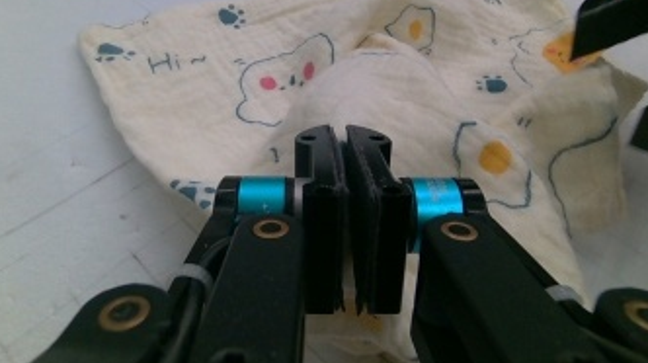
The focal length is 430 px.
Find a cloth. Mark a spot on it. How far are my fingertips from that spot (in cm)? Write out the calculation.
Where the fingertips would meet: pixel (333, 170), depth ≈ 11.4 cm
Cloth: pixel (215, 82), depth ≈ 19.4 cm
Ahead = object depth - fingertip depth = 19.4 - 11.4 = 8.0 cm
Right of the fingertips ≈ -4.7 cm
Down from the fingertips ≈ -3.5 cm
Straight-line distance = sqrt(ahead^2 + right^2 + down^2) = sqrt(8.0^2 + (-4.7)^2 + (-3.5)^2) = 9.9 cm
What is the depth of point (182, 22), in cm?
22.0
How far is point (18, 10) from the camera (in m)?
0.206
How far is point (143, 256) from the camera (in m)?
0.136
